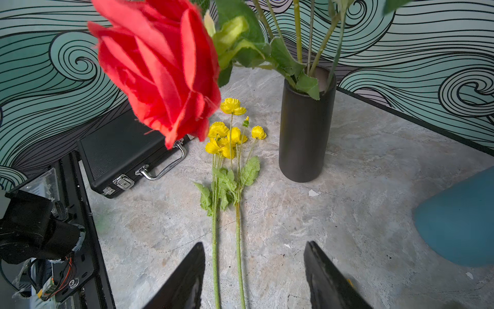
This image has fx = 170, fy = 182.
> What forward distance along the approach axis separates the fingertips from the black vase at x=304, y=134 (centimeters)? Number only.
20.5
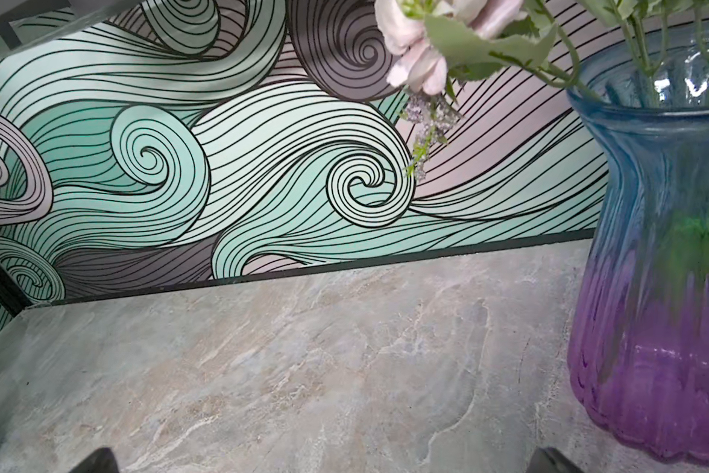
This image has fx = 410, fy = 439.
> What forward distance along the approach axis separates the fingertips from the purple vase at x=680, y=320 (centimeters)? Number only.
11.5
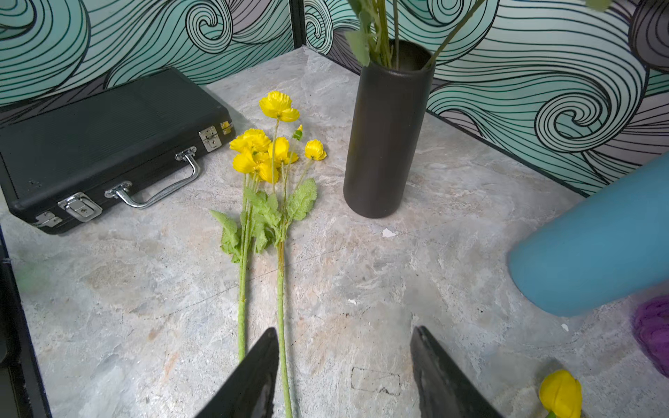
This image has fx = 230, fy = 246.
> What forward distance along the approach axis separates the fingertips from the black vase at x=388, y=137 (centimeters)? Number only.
21.4
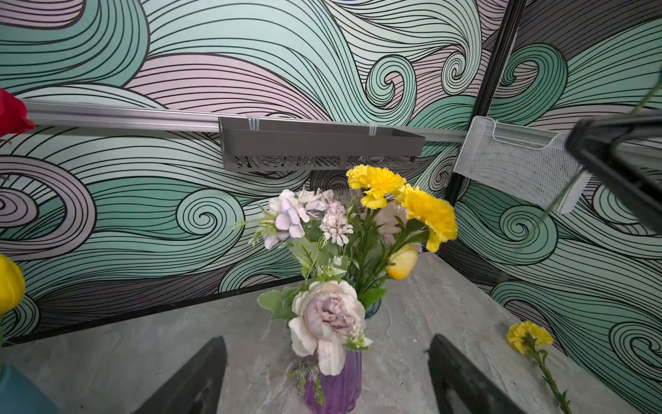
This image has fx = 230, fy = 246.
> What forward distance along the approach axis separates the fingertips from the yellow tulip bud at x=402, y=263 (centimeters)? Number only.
16.2
